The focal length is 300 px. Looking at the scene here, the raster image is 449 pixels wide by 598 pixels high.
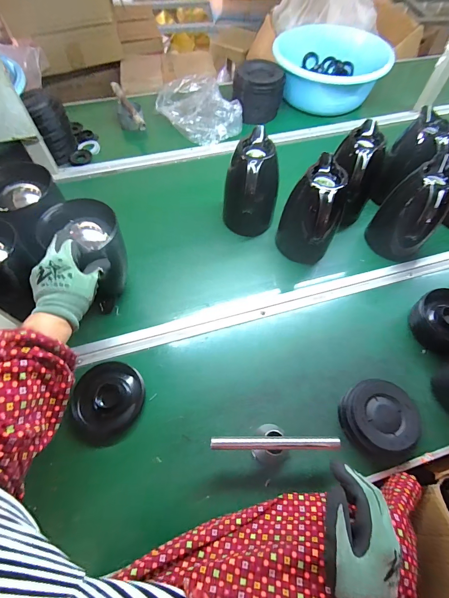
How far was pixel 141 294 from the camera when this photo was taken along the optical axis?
2.161 ft

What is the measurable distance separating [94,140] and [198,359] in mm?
741

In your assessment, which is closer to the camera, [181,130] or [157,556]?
[157,556]

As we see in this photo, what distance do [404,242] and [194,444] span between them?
0.635 metres

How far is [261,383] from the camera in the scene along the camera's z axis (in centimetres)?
56.9

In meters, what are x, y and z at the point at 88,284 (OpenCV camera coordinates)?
(-0.203, -0.022, 0.443)

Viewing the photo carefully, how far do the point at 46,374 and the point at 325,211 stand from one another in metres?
0.510

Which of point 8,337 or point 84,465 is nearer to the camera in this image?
point 8,337

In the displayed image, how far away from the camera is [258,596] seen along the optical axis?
32.8 cm

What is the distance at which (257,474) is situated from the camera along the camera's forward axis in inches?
19.52

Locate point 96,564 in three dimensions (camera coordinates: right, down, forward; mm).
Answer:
(-185, 385, 433)

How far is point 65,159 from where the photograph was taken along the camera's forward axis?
86.5cm

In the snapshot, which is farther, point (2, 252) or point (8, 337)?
point (2, 252)

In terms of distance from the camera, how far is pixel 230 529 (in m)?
0.404

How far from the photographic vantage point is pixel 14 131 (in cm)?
70.9

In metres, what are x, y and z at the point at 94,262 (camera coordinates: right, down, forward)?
(-0.211, -0.059, 0.483)

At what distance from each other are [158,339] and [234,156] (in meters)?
0.411

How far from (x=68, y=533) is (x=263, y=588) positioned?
0.297 m

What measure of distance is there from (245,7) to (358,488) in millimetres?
2867

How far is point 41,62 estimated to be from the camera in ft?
3.963

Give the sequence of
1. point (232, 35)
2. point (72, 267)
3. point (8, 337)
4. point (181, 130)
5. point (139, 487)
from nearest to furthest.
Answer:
point (8, 337) → point (72, 267) → point (139, 487) → point (181, 130) → point (232, 35)

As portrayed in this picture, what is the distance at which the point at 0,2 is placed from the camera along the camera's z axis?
41.80 inches

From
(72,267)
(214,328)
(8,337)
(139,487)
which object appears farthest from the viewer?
(214,328)
